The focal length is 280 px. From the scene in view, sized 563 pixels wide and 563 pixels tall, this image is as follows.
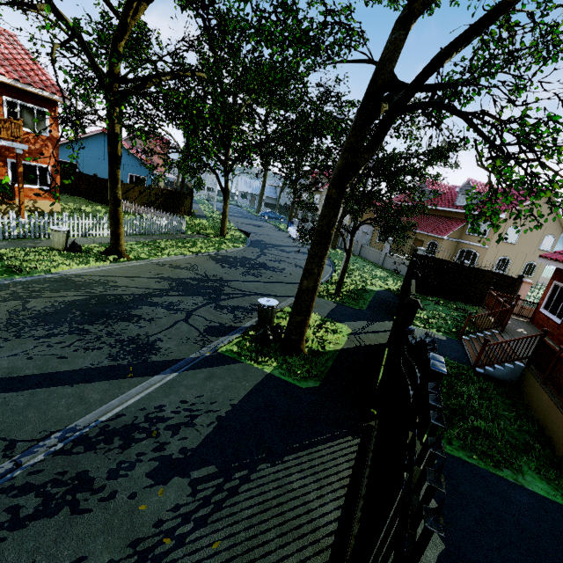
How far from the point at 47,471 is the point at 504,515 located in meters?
6.72

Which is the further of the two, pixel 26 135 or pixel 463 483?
pixel 26 135

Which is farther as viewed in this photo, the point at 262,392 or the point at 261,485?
the point at 262,392

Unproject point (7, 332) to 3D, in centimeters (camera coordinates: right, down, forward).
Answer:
(-621, 117, 638)

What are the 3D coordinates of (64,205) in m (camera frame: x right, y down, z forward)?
(-15.63, -5.49, 20.30)

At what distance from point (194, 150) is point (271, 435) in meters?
10.3

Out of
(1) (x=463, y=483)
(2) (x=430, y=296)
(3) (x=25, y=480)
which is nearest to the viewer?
(3) (x=25, y=480)

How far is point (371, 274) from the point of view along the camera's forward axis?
2083cm

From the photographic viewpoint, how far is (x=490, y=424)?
6266mm

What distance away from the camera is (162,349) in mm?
6984

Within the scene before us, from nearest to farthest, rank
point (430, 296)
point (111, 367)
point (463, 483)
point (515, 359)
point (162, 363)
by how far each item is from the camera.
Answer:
point (463, 483) → point (111, 367) → point (162, 363) → point (515, 359) → point (430, 296)

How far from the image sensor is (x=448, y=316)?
1398cm

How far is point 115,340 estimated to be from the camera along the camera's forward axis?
273 inches

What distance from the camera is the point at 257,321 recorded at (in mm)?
9500

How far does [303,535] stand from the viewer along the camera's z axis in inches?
142

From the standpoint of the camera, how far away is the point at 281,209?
6253 centimetres

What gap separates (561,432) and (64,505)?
8.85 m

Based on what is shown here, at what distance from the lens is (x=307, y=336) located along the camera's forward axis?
9062 millimetres

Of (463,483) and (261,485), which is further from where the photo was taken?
(463,483)

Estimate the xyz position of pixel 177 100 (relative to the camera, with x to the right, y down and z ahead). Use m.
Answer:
(-3.33, -5.77, 8.98)

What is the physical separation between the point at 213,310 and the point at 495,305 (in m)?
11.9

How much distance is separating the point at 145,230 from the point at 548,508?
19839mm

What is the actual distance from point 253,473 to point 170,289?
7828 mm
